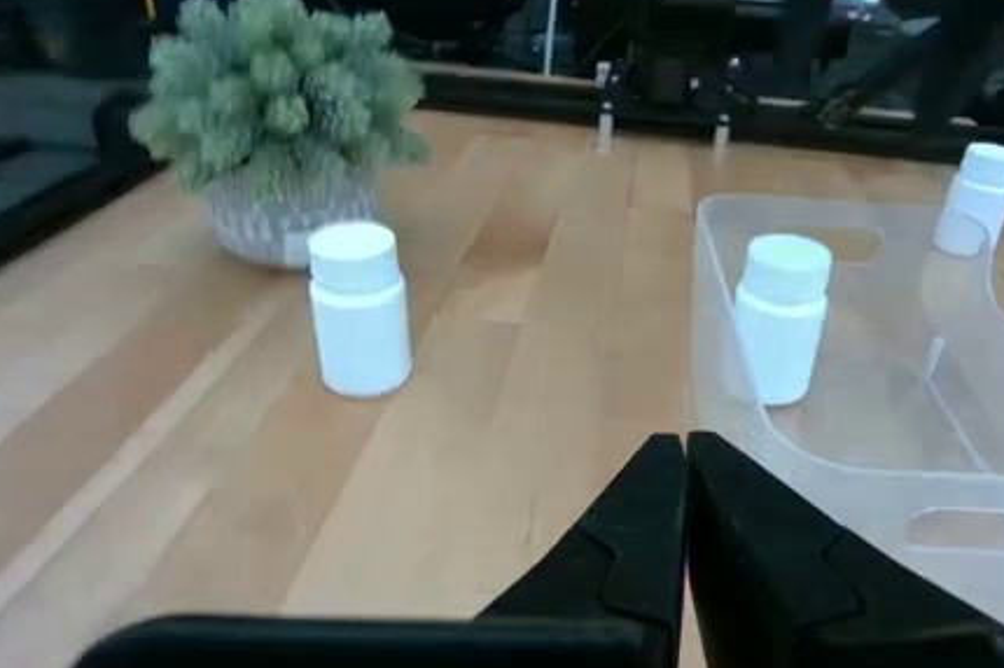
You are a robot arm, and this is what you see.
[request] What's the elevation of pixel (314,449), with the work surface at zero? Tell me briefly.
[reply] Measured up from the work surface, pixel (314,449) is at 0 millimetres.
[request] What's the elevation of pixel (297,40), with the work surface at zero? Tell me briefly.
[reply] Relative to the work surface, the height of pixel (297,40) is 130 millimetres.
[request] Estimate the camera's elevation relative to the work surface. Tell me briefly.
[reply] The lens's height over the work surface is 219 millimetres.
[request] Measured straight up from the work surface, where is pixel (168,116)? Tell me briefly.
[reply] Pixel (168,116) is 93 millimetres above the work surface.
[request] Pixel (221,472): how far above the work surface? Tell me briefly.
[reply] Relative to the work surface, the height of pixel (221,472) is 0 millimetres.
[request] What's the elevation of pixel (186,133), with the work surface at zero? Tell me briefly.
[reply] Pixel (186,133) is 87 millimetres above the work surface.
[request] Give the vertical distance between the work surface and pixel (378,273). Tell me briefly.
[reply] Measured up from the work surface, pixel (378,273) is at 61 millimetres.
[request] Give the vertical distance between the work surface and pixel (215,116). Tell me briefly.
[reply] Measured up from the work surface, pixel (215,116) is at 98 millimetres.
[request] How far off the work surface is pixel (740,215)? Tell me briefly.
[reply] Relative to the work surface, the height of pixel (740,215) is 81 millimetres.
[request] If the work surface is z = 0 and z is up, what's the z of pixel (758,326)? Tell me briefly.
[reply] Measured up from the work surface, pixel (758,326) is at 52 millimetres.
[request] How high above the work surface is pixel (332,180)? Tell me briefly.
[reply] Measured up from the work surface, pixel (332,180) is at 63 millimetres.
